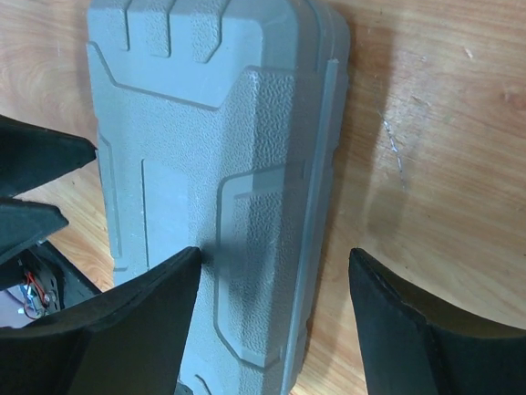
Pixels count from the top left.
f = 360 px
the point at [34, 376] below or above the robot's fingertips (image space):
below
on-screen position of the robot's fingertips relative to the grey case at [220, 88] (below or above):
below
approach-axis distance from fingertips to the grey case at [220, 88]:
1.0 in
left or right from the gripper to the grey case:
left
